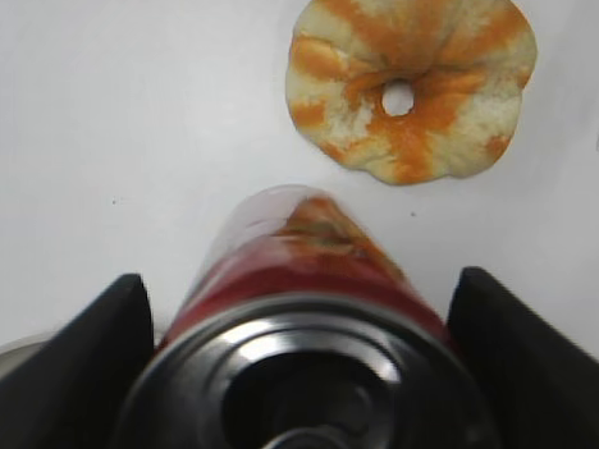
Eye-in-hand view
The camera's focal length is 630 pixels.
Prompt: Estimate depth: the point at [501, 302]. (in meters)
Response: 0.105 m

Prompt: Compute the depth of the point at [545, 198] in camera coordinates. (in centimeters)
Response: 28.7 cm

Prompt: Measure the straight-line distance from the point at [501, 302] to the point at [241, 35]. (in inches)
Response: 8.3 in

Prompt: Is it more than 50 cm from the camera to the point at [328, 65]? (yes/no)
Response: No

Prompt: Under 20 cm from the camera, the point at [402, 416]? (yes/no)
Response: Yes

